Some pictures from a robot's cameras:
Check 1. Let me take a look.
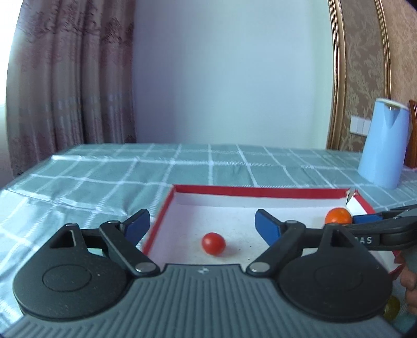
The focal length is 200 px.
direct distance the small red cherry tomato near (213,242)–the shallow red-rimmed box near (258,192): 12.5 centimeters
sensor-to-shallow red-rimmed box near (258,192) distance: 28.9 centimeters
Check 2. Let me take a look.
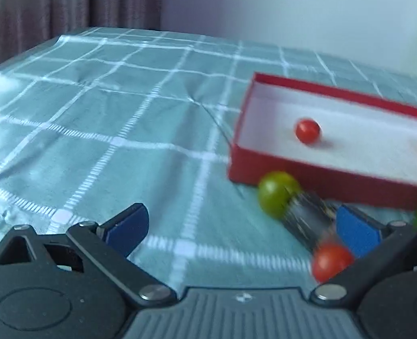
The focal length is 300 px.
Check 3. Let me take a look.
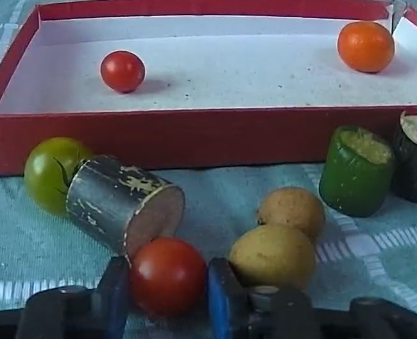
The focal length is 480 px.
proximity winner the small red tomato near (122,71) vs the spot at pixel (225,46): The small red tomato near (122,71)
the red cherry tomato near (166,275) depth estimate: 14.1 centimeters
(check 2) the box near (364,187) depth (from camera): 21.5 centimeters
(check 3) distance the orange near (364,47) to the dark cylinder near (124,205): 23.5 centimeters
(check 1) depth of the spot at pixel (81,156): 46.2 centimeters
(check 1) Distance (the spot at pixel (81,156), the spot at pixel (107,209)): 28.3 centimeters
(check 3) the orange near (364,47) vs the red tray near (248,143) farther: The orange
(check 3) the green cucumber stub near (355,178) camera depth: 20.1 centimeters
